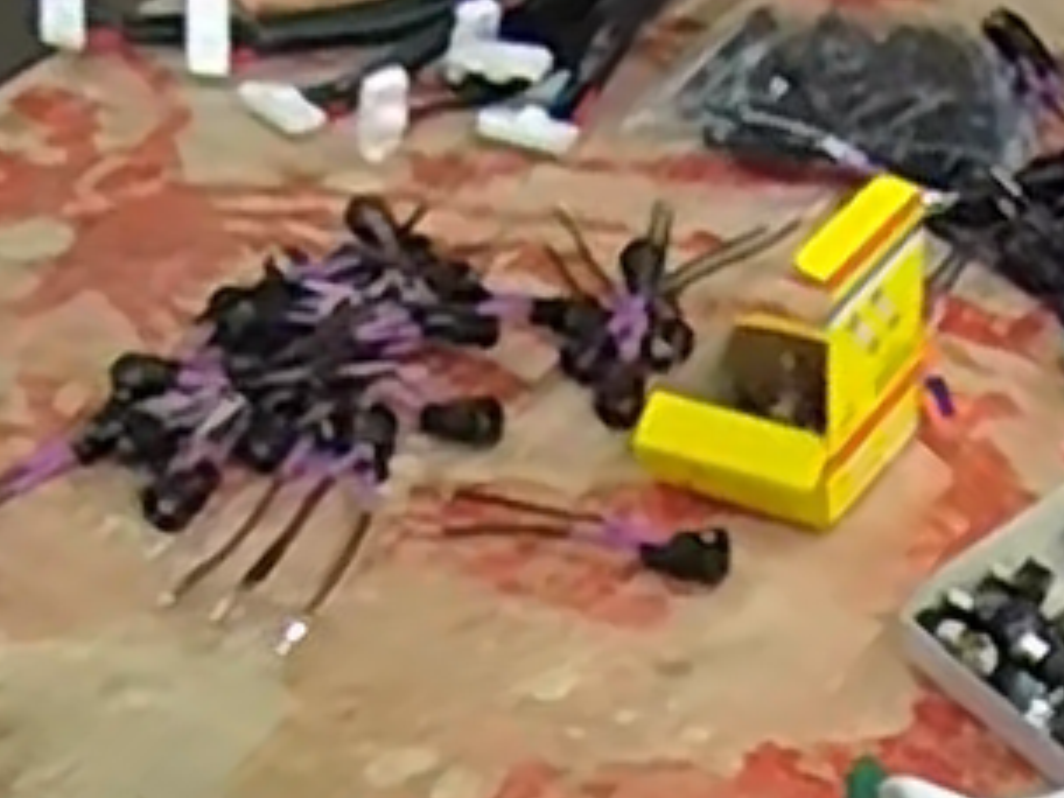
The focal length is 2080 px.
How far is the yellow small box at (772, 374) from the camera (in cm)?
55.4
